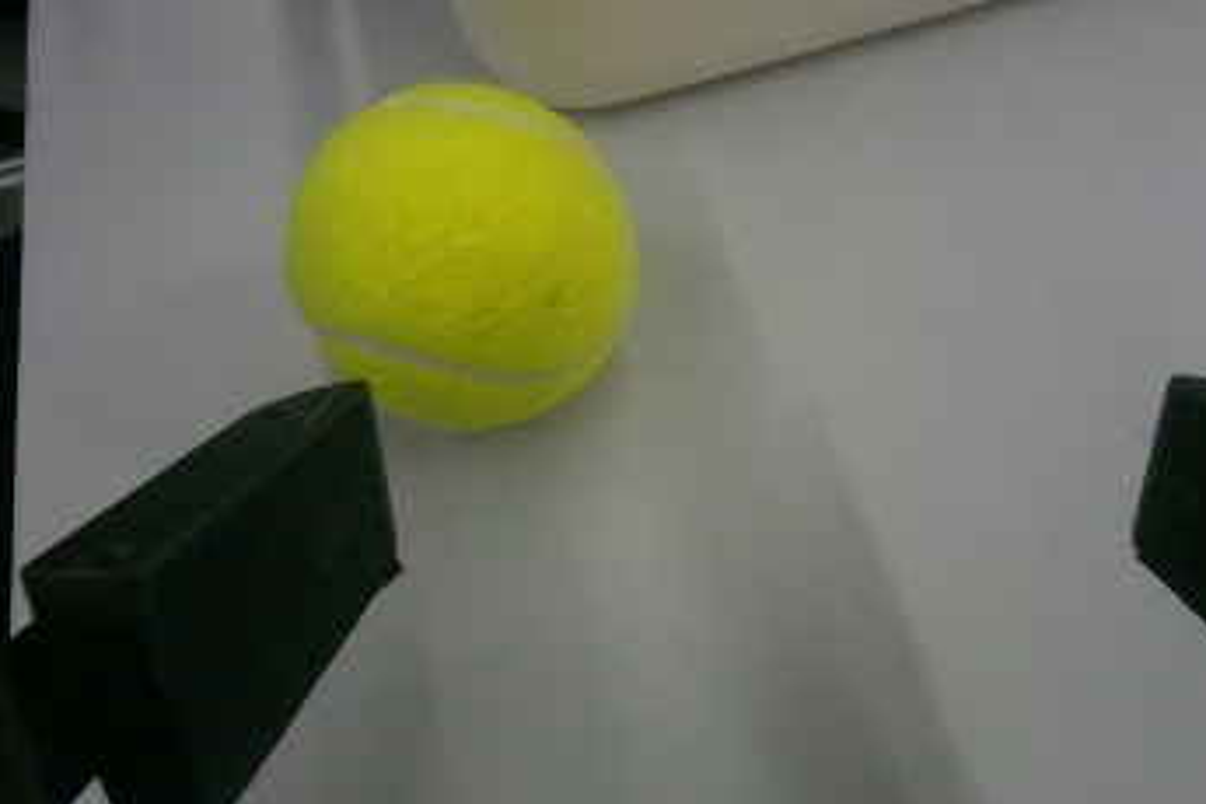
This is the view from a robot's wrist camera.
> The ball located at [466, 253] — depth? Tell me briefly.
Looks like 12.7 centimeters.
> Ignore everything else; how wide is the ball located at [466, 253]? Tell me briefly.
Maybe 6.2 centimeters.
